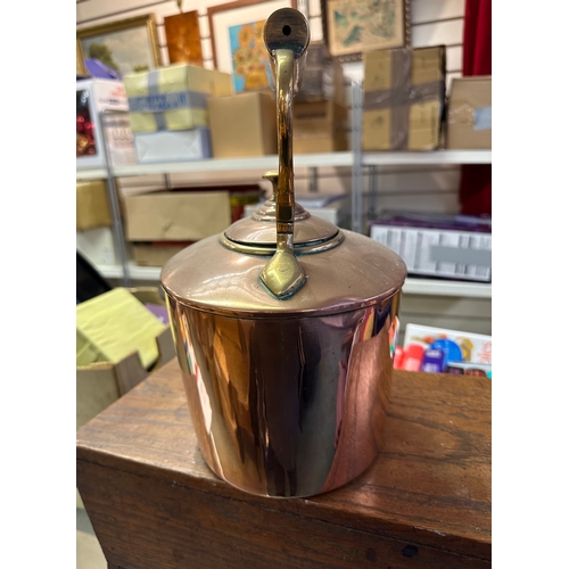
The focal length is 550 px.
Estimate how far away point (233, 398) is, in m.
0.330
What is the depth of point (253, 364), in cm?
32.1
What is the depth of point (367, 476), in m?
0.360
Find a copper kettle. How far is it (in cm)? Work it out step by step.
Pixel: (287, 329)
Opposite edges: (283, 8), (287, 496)
Size in the image = √((287 - 283)² + (496 - 8)²) = 488 px
Actual size ≈ 29.0 cm
Depth = focal length × actual size / size in the image = 550 × 29.0 / 488 = 32.7 cm
